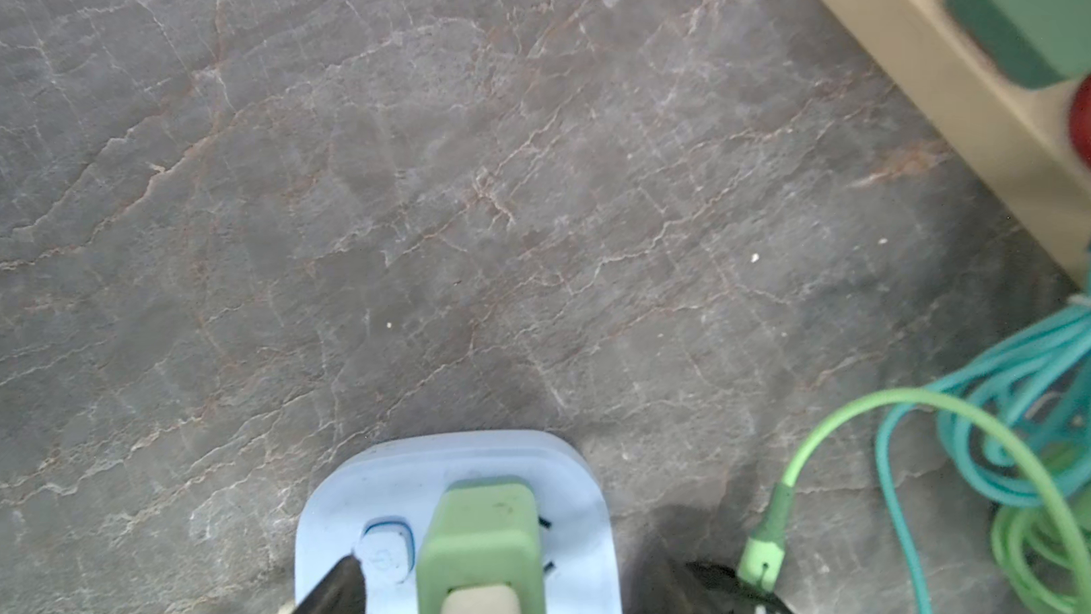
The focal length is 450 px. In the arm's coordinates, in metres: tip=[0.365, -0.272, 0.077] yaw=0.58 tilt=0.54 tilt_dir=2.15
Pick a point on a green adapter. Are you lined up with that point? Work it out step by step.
Green adapter: at (482, 559)
Spot straight below the gripper: (509, 570)
Error right in the image ≈ -0.006 m
Error up in the image ≈ 0.002 m
Image right, in the arm's axes = (cos(yaw), sin(yaw)) = (cos(0.58), sin(0.58)) = (0.836, 0.548)
Image up, in the arm's axes = (-sin(yaw), cos(yaw)) = (-0.548, 0.836)
Move = error right × image right + error up × image up = -0.006 × (0.836, 0.548) + 0.002 × (-0.548, 0.836) = (-0.006, -0.002) m
Target = tip + move = (0.365, -0.272) + (-0.006, -0.002) = (0.359, -0.274) m
Distance to move = √((-0.006)² + (-0.002)²) = 0.006 m
Lined up (within 0.02 m)? 0.006 < 0.02, so yes
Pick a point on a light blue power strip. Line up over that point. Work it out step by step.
Light blue power strip: at (595, 537)
Spot straight below the gripper: (509, 570)
Error right in the image ≈ 0.026 m
Error up in the image ≈ -0.009 m (measured parallel to the ground, though from here the point appears above the landing spot)
Image right, in the arm's axes = (cos(yaw), sin(yaw)) = (cos(0.58), sin(0.58)) = (0.836, 0.548)
Image up, in the arm's axes = (-sin(yaw), cos(yaw)) = (-0.548, 0.836)
Move = error right × image right + error up × image up = 0.026 × (0.836, 0.548) + (-0.009) × (-0.548, 0.836) = (0.027, 0.007) m
Target = tip + move = (0.365, -0.272) + (0.027, 0.007) = (0.392, -0.265) m
Distance to move = √(0.027² + 0.007²) = 0.028 m
Lined up already (within 0.02 m)? 0.028 ≥ 0.02, so no
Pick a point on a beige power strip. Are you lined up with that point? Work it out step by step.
Beige power strip: at (960, 81)
Spot straight below the gripper: (509, 570)
Error right in the image ≈ 0.148 m
Error up in the image ≈ 0.125 m
Image right, in the arm's axes = (cos(yaw), sin(yaw)) = (cos(0.58), sin(0.58)) = (0.836, 0.548)
Image up, in the arm's axes = (-sin(yaw), cos(yaw)) = (-0.548, 0.836)
Move = error right × image right + error up × image up = 0.148 × (0.836, 0.548) + 0.125 × (-0.548, 0.836) = (0.055, 0.186) m
Target = tip + move = (0.365, -0.272) + (0.055, 0.186) = (0.420, -0.086) m
Distance to move = √(0.055² + 0.186²) = 0.194 m
Lined up (within 0.02 m)? 0.194 ≥ 0.02, so no
